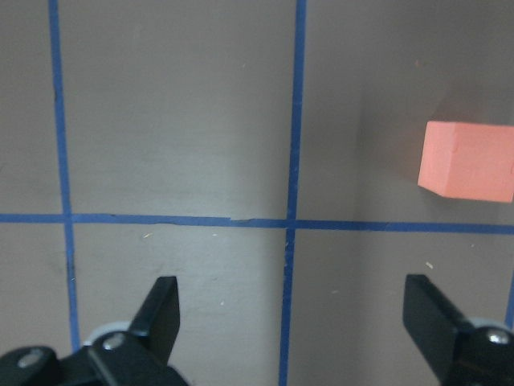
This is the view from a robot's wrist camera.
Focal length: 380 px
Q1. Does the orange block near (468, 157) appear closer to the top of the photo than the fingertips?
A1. yes

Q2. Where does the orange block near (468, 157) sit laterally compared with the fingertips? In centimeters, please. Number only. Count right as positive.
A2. +15.9

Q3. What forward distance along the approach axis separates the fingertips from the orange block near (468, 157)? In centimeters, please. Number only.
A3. 17.3

